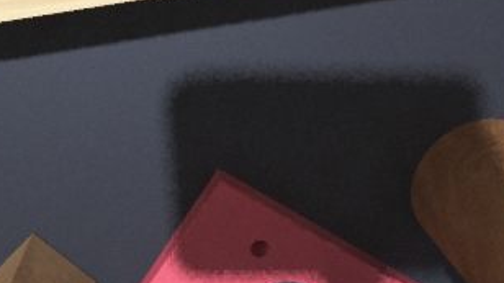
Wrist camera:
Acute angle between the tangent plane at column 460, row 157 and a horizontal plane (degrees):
90°
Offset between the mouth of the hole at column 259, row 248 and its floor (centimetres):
0.6 cm
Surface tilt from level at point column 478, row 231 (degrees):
90°
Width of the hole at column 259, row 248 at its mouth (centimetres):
0.5 cm
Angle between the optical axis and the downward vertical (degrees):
20°
